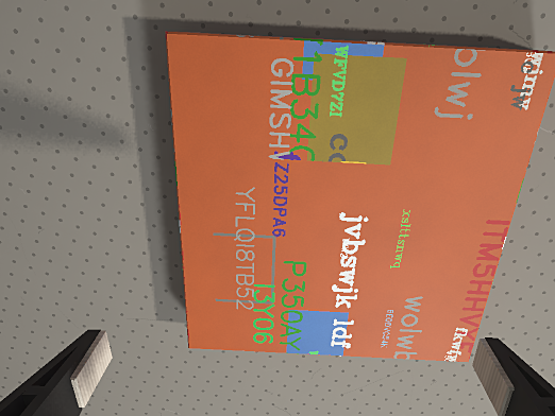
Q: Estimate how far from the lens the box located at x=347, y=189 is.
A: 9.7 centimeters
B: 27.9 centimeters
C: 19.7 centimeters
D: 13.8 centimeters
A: C: 19.7 centimeters
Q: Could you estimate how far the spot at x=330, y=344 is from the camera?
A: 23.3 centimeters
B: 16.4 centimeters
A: A: 23.3 centimeters
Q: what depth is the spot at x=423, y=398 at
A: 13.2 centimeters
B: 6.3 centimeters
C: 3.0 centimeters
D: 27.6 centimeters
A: D: 27.6 centimeters
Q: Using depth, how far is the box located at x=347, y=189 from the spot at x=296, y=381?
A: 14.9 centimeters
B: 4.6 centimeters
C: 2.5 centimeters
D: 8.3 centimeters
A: A: 14.9 centimeters
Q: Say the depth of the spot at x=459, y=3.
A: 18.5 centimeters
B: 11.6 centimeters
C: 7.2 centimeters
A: A: 18.5 centimeters
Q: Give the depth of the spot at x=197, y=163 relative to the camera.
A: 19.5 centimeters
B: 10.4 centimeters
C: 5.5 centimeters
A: A: 19.5 centimeters
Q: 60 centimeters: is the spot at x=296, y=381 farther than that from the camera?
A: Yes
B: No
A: B: No
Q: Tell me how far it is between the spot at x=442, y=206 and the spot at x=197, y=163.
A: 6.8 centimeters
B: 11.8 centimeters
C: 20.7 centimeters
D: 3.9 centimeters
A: B: 11.8 centimeters
